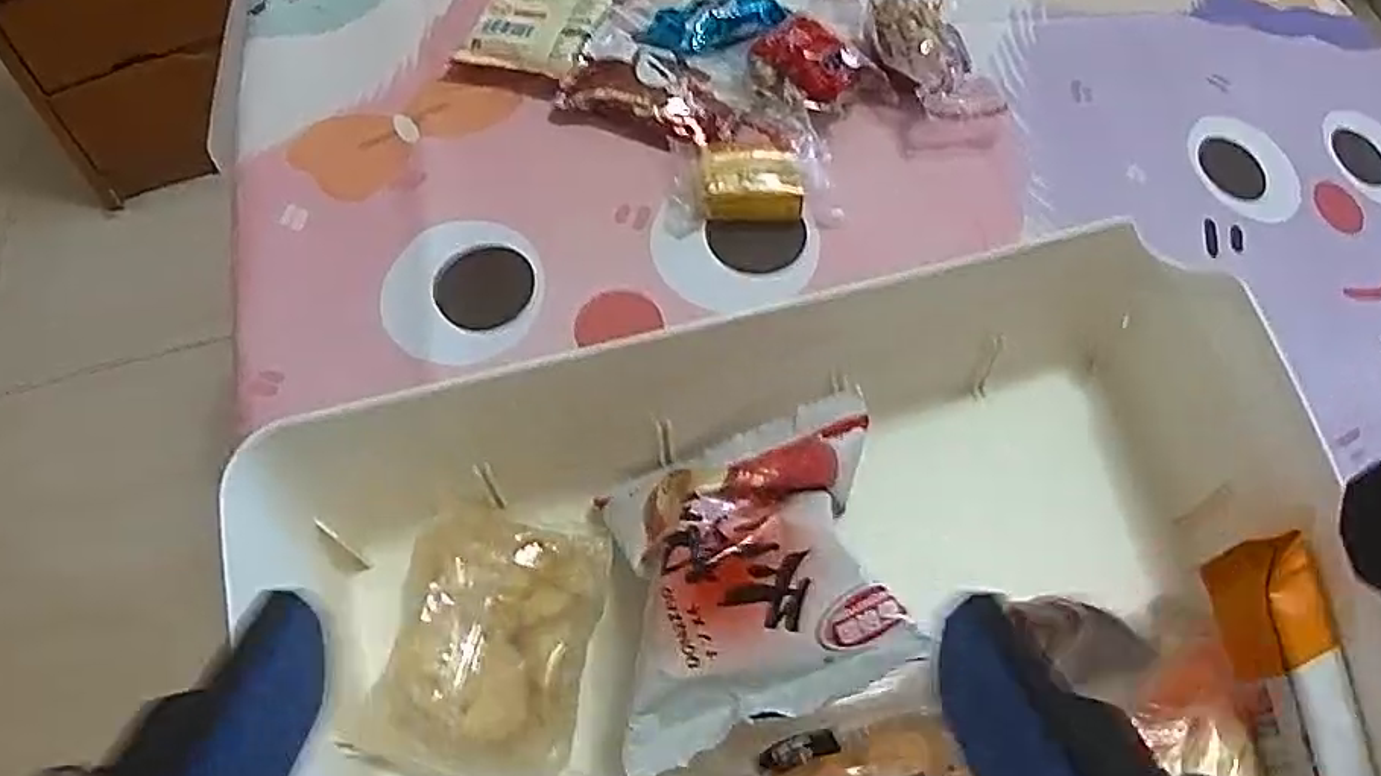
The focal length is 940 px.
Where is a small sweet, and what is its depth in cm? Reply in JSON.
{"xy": [748, 184], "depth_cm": 36.5}
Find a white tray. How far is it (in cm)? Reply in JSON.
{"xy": [1085, 418], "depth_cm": 32.0}
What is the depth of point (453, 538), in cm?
29.5
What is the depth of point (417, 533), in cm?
30.6
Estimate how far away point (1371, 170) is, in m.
0.370
